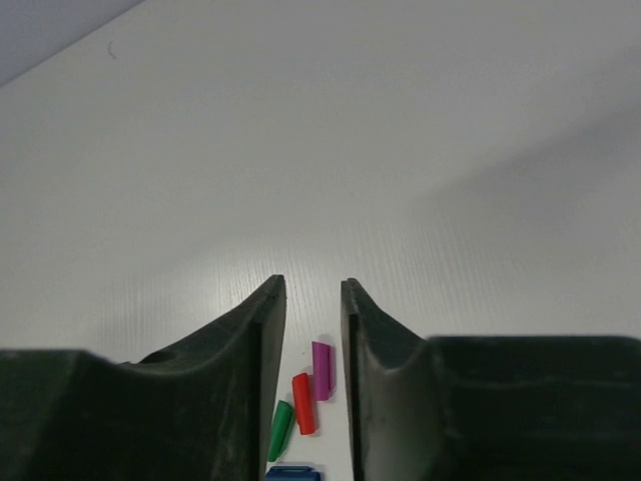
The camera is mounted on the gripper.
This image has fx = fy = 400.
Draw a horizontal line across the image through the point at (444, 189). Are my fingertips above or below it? below
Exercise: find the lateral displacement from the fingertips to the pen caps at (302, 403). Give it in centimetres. 1.5 centimetres left
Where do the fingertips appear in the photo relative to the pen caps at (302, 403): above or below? above
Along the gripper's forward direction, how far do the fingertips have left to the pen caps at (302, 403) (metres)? 0.006 metres
